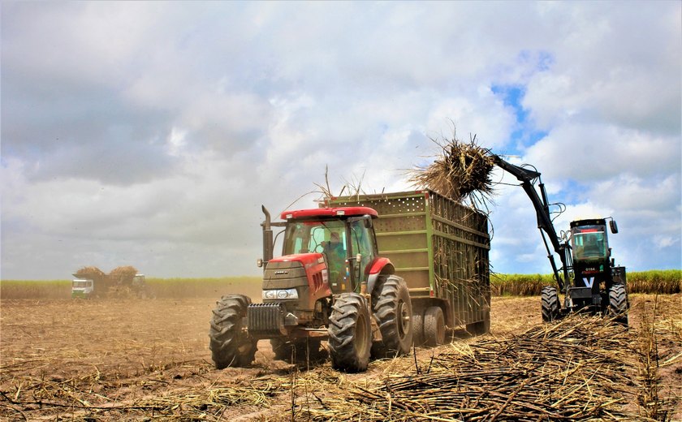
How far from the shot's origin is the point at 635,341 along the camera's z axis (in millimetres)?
9438

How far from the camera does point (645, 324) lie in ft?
27.4

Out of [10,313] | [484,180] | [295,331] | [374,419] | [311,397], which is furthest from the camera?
[10,313]

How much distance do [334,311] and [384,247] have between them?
376cm

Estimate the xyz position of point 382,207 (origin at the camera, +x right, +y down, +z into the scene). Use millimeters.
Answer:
(819, -73, 11953)

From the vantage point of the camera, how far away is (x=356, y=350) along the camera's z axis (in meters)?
8.02

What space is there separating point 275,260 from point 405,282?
2948mm

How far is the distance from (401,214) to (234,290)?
40526 millimetres

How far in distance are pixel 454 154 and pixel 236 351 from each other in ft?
25.9

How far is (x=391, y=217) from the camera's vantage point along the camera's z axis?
11820 mm

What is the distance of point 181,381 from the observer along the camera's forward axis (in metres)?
7.83

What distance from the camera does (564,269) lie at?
15383mm

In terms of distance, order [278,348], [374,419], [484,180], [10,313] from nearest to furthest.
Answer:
[374,419], [278,348], [484,180], [10,313]

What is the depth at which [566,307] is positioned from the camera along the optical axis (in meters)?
14.5

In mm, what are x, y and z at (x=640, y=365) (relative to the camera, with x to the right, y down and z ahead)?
(3678, 1901, 7359)

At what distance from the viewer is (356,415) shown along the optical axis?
5.19 metres

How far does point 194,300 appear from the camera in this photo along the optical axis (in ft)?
125

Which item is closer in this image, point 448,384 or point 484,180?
point 448,384

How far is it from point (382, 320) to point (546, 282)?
2656cm

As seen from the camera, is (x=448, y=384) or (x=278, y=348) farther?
(x=278, y=348)

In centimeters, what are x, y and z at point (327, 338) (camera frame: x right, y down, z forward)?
(-19, 182, 857)

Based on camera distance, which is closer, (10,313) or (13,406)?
(13,406)

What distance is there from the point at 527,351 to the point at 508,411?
3119mm
